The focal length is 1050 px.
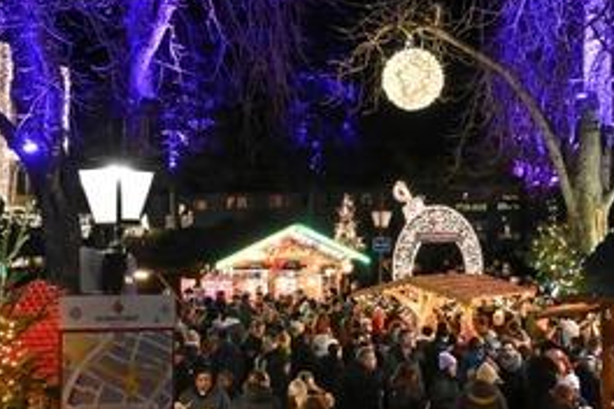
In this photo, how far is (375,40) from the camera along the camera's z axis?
17.7 metres

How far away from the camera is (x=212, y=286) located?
101 ft

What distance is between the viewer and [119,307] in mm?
6388

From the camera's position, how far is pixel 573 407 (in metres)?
10.1

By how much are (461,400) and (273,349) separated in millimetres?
2993

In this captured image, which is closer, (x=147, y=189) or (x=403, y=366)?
(x=147, y=189)

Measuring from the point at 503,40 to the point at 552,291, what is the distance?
4444 millimetres

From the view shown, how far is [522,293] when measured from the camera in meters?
19.7

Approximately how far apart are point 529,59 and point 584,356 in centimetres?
611

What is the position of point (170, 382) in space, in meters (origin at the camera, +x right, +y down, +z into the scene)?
(-0.80, 1.05, 6.31)

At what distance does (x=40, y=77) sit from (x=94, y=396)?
11903 mm

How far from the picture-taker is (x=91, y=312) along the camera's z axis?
20.8 ft

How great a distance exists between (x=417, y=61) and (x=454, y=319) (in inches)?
207

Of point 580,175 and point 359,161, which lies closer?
point 580,175

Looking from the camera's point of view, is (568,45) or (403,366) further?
(568,45)

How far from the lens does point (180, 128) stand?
2845 centimetres

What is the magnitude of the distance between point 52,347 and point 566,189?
36.5 ft

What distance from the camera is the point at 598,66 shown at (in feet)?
55.8

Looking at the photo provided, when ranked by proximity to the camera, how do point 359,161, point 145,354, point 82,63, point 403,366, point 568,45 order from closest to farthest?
point 145,354 → point 403,366 → point 568,45 → point 82,63 → point 359,161

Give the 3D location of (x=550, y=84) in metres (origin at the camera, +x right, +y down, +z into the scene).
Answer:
(4.17, -2.05, 17.81)

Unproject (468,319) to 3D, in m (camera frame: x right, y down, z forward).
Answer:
(2.95, 2.10, 19.03)

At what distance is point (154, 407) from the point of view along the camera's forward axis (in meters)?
6.29

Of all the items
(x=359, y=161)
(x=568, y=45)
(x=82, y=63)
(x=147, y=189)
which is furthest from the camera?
(x=359, y=161)
